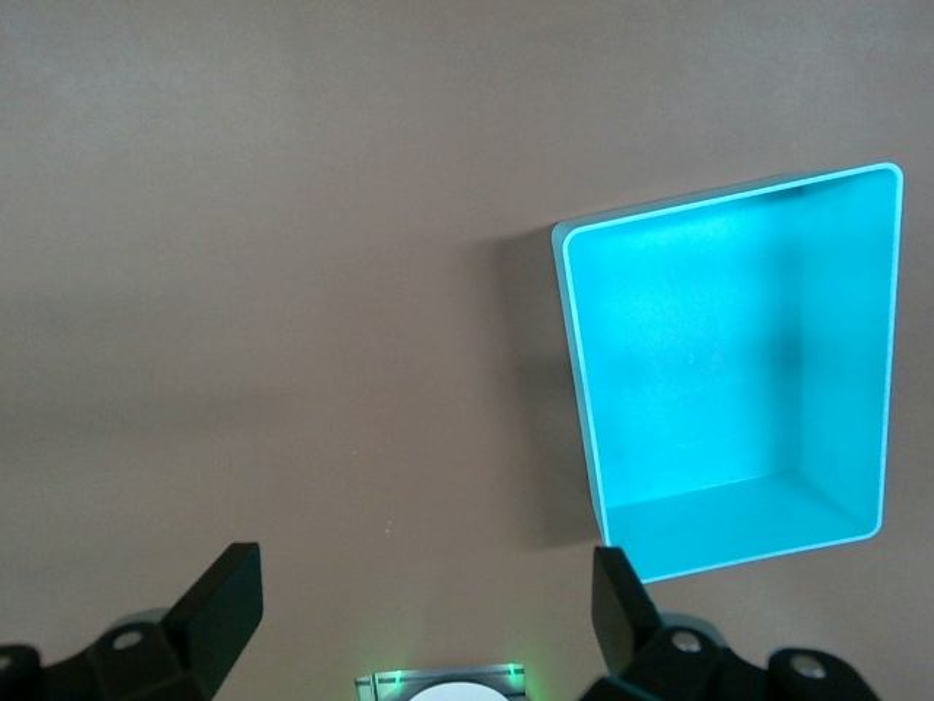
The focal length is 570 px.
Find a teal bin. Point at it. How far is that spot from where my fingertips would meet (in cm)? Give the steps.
Where the fingertips would meet: pixel (433, 558), depth ≈ 16.4 cm
Teal bin: pixel (731, 310), depth ≈ 52.3 cm
Forward = object depth − fingertip depth = 52.3 − 16.4 = 35.9 cm
Right of the fingertips ≈ 25.4 cm
Down from the fingertips ≈ -9.9 cm
Total distance = √(forward² + right² + down²) = √(35.9² + 25.4² + (-9.9)²) = 45.1 cm
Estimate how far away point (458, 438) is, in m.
0.55
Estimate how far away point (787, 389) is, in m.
0.56
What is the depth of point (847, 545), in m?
0.62
